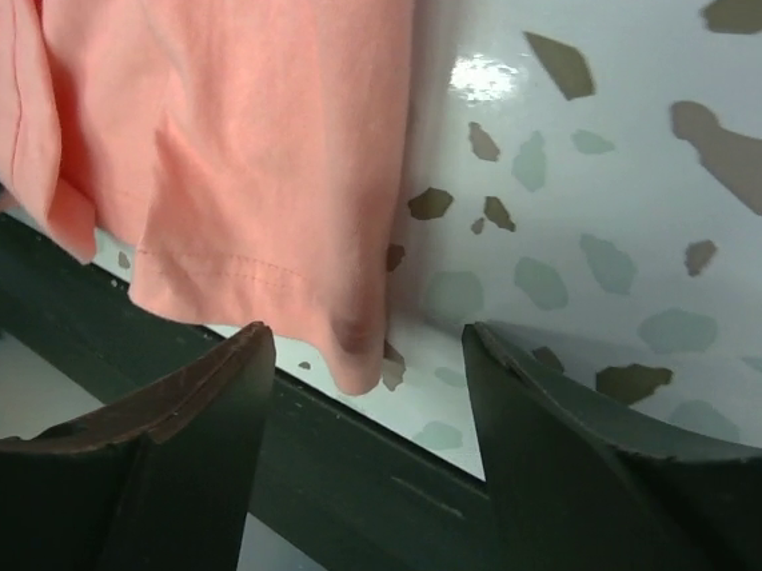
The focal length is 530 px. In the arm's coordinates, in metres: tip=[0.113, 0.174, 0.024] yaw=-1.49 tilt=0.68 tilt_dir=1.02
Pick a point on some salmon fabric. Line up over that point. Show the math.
Salmon fabric: pixel (194, 99)
Going straight down, the gripper lands at: (377, 322)
Gap right in the image ≈ -0.057 m
Gap up in the image ≈ 0.059 m
Image right, in the arm's axes = (cos(yaw), sin(yaw)) = (cos(-1.49), sin(-1.49)) = (0.081, -0.997)
Image up, in the arm's axes = (-sin(yaw), cos(yaw)) = (0.997, 0.081)
Move = gap right × image right + gap up × image up = -0.057 × (0.081, -0.997) + 0.059 × (0.997, 0.081) = (0.054, 0.062) m
New position = tip + move = (0.113, 0.174) + (0.054, 0.062) = (0.167, 0.236) m
Length of the move = √(0.054² + 0.062²) = 0.082 m
Lined up already (within 0.02 m)? 0.082 ≥ 0.02, so no
